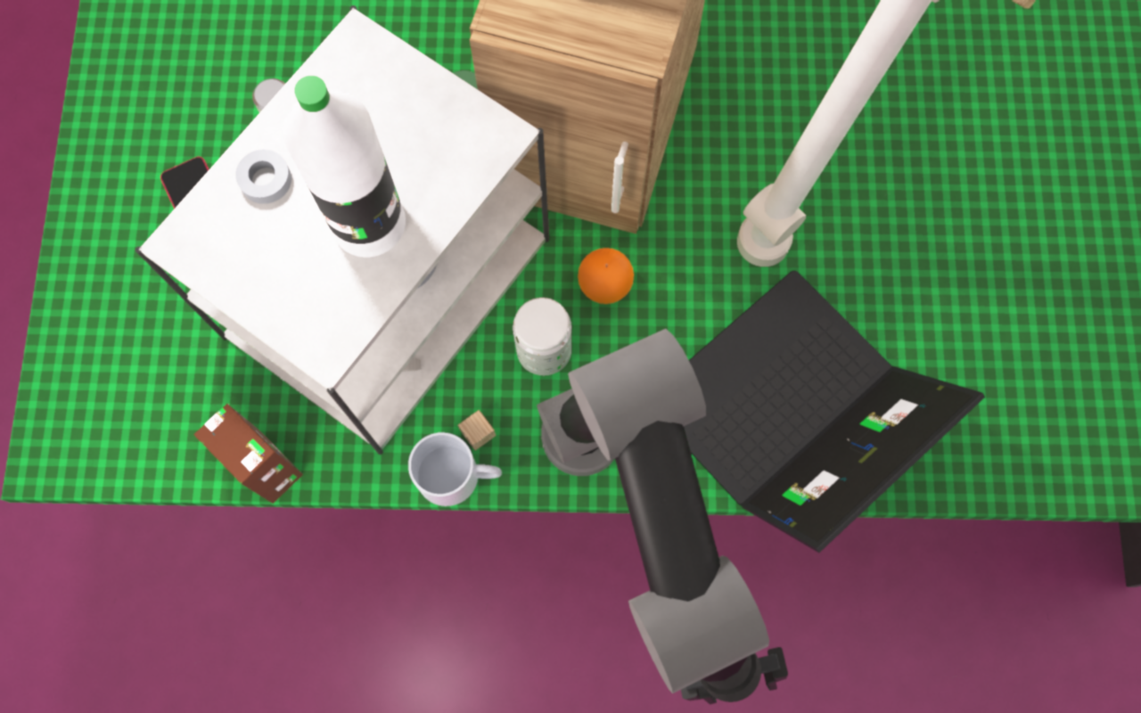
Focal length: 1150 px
Let me know the depth of the jar located at (543, 336). Use meters.
about 1.55 meters
Let me know the depth of the laptop located at (811, 414). Use meters.
about 1.64 meters
Let me know the depth of the mug located at (446, 469). Use meters.
about 1.62 meters
Let me know the depth of the spot at (622, 215). Use meters.
about 1.67 meters
Let me know the depth of the spot at (912, 310). Use meters.
about 1.69 meters
Let me know the depth of the spot at (487, 679). Use meters.
about 2.38 meters
What distance separates the laptop located at (811, 414) from the jar located at (543, 336)? Use meters.
about 0.40 meters
